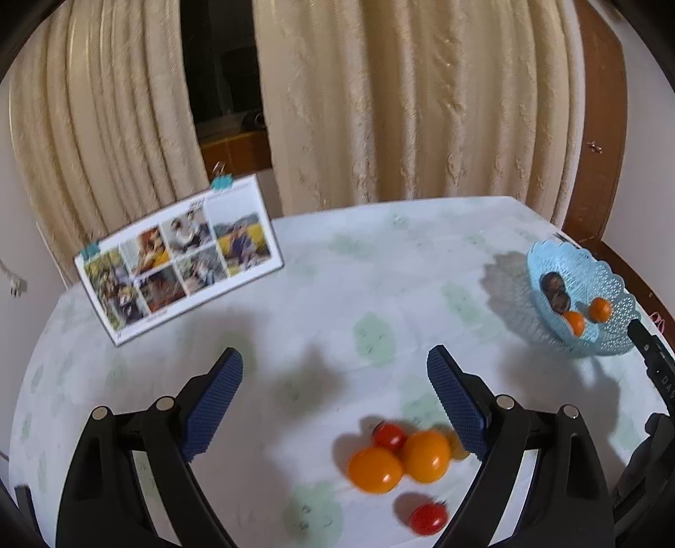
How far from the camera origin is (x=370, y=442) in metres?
0.18

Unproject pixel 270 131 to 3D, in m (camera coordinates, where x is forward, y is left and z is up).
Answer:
(0.490, 0.140, 0.319)

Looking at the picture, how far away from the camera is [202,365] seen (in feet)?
0.84

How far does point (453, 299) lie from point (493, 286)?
0.07 meters

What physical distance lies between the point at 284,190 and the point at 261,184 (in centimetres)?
11.2

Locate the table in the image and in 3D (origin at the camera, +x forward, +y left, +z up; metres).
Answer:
(337, 274), at (0.362, -0.004, 0.005)

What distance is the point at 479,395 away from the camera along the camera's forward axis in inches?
2.77

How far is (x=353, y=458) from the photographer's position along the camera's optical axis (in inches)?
6.18

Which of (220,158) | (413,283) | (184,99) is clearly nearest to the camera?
(413,283)

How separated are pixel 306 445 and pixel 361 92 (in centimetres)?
62.2

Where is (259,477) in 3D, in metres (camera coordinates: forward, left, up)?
(0.162, 0.063, -0.166)

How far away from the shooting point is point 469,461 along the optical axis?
15.5 centimetres

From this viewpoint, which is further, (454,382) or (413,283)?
(413,283)

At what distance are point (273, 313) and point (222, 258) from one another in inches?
4.31

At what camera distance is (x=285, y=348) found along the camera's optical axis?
0.887ft

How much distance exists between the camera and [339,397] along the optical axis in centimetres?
22.2

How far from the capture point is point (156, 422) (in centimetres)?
5.5

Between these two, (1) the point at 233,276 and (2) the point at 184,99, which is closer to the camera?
(1) the point at 233,276
